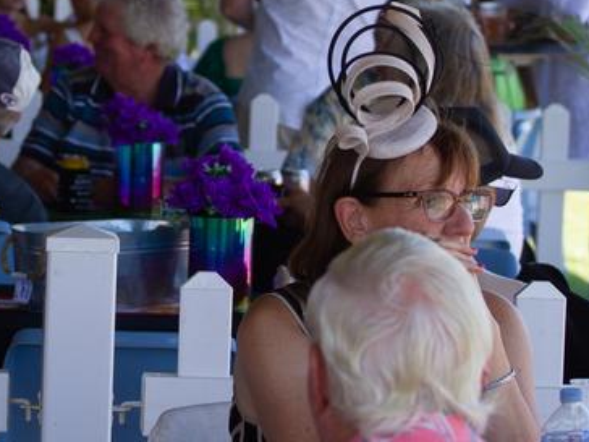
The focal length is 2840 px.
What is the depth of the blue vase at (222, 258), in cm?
464.6
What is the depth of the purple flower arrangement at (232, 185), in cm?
469.7
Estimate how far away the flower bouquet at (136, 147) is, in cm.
593.7
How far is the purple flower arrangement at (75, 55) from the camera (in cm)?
699.8
